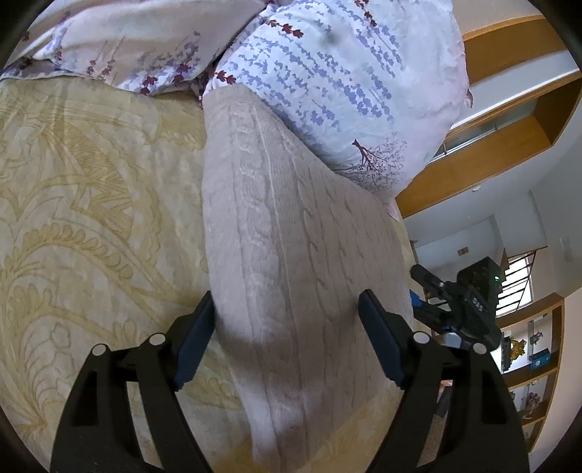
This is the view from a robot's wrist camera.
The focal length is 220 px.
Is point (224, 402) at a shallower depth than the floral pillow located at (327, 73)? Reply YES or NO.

YES.

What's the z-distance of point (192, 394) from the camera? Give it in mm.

Maybe 86 millimetres.

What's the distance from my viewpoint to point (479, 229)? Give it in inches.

Somewhere near 129.0 inches.

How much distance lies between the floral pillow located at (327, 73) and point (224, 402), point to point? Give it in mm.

Best guess: 253 millimetres.

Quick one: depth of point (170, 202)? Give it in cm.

Point (170, 202) sits about 11.8 centimetres away.

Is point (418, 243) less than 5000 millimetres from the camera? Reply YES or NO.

YES.

